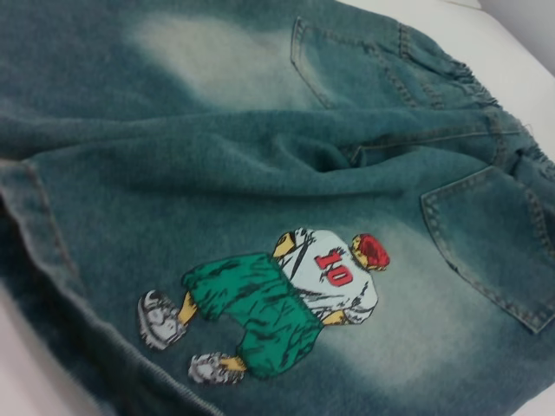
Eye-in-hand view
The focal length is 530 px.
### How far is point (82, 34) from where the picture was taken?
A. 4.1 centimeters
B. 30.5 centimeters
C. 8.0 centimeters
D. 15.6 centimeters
B.

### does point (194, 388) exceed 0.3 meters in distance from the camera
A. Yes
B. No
B.

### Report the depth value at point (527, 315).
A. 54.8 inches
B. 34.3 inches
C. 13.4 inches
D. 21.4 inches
C.

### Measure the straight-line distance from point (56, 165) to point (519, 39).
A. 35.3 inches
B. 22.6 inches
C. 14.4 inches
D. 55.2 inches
A.

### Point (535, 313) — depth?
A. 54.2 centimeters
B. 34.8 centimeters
B.

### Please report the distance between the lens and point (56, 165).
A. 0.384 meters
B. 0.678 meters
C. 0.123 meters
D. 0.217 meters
D.

